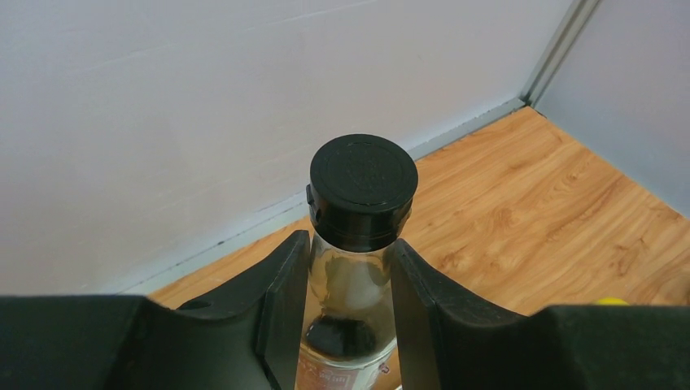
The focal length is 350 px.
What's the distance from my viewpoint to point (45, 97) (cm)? 21.7
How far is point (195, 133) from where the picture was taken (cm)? 30.2
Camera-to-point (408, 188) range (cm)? 9.9
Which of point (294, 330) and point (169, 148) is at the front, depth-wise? point (294, 330)
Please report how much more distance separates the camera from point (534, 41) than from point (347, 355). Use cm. 43.3
